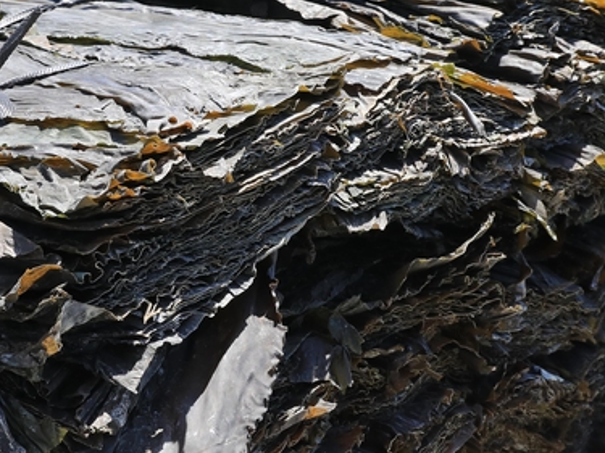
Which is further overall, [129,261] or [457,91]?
[457,91]

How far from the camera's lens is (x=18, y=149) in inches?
75.4

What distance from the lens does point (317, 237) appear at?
251cm

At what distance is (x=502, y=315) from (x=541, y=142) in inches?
16.7

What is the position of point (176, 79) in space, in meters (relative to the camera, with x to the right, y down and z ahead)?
(-0.21, -0.25, 2.23)

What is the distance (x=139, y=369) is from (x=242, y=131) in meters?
0.44

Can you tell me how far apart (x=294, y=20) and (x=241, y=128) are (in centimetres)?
117

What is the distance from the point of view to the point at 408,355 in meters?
2.89

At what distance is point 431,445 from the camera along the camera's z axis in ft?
10.3

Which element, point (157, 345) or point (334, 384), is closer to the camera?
point (157, 345)

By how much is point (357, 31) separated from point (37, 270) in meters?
1.50

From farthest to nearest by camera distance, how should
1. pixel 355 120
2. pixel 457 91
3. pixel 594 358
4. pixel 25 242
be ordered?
pixel 594 358 → pixel 457 91 → pixel 355 120 → pixel 25 242

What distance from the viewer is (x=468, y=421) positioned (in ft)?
10.8

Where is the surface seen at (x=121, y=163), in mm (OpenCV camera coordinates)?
(-255, -89, 1869)

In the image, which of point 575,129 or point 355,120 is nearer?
point 355,120

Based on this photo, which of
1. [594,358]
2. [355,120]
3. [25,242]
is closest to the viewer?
[25,242]

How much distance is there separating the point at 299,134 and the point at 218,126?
0.19 m

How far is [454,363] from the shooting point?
3.24m

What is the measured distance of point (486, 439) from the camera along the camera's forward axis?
3.52 metres

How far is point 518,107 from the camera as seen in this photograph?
2.97 meters

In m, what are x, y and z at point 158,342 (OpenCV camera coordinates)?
(-0.21, 0.17, 1.95)

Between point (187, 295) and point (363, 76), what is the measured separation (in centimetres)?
67

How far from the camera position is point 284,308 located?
2446mm
